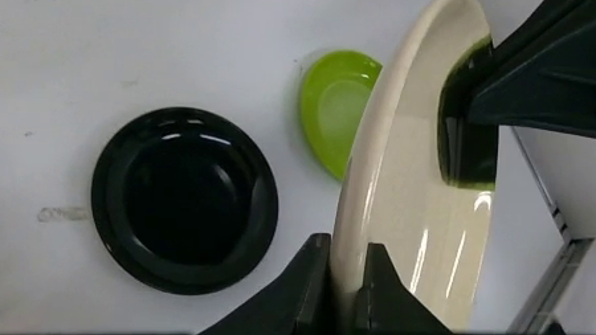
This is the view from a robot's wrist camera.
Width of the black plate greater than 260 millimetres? no
